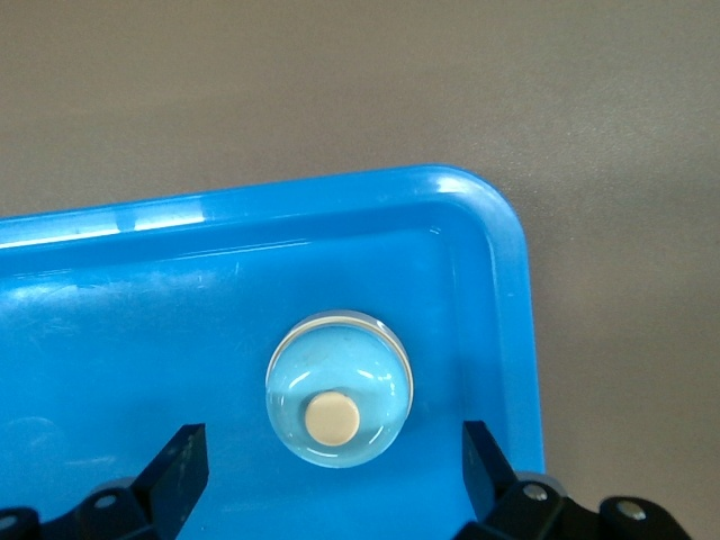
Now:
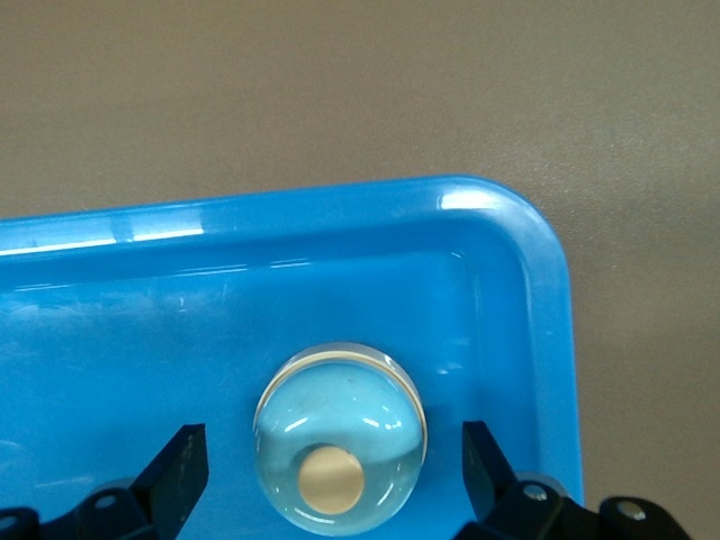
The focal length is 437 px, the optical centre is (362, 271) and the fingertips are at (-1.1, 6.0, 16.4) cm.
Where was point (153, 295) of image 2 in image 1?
[174, 274]
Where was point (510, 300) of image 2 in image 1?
[479, 270]
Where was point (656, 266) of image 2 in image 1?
[608, 237]
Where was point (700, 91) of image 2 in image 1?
[644, 84]
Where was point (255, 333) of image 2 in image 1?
[264, 304]
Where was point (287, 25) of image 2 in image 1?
[283, 33]
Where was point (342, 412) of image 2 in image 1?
[340, 365]
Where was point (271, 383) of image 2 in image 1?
[280, 345]
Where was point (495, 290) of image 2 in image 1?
[468, 262]
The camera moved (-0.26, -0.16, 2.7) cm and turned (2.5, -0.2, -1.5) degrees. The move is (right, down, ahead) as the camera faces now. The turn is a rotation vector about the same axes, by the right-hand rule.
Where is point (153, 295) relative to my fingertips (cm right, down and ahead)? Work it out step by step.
Match in image 1: (174, 274)
Lens distortion: small
Without the rotation = (174, 274) rotated by (-2.5, 0.2, 1.5) degrees = (175, 288)
Parallax in x = 175 - 153 = 22 px
Pixels from centre = 175 - 362 = -187 px
Depth = (focal length * move right - pixels from centre * move ahead) / parallax = (437 * (-0.26) - (-187) * 2.7) / 22 = (-113.62 - (-504.9)) / 22 = 391.28 / 22 = 17.8 cm
Right of the camera = (x - centre x) * depth / focal length = (153 - 362) * 17.8 / 437 = -8.5 cm
Down from the camera = (y - centre y) * depth / focal length = (295 - 271) * 17.8 / 437 = 1.0 cm
From the fingertips = (right, down, depth) - fingertips = (-8.5, 1.0, 17.8) - (-1.1, 6.0, 16.4) = (-7.4, -5.0, 1.4) cm
Between the fingers? no
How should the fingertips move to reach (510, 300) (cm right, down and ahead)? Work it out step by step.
Match in image 1: (479, 270)
Lens distortion: small
Without the rotation = (479, 270) rotated by (-2.5, 0.2, 1.5) degrees = (480, 292)
Parallax in x = 480 - 510 = -30 px
Pixels from centre = 480 - 362 = 118 px
Depth = (focal length * move right - pixels from centre * move ahead) / parallax = (437 * (-0.26) - 118 * 2.7) / (-30) = (-113.62 - 318.6) / (-30) = -432.22 / (-30) = 14.4 cm
Right of the camera = (x - centre x) * depth / focal length = (510 - 362) * 14.4 / 437 = 4.9 cm
Down from the camera = (y - centre y) * depth / focal length = (300 - 271) * 14.4 / 437 = 1.0 cm
From the fingertips = (right, down, depth) - fingertips = (4.9, 1.0, 14.4) - (-1.1, 6.0, 16.4) = (6.0, -5.0, -2.0) cm
Between the fingers? no
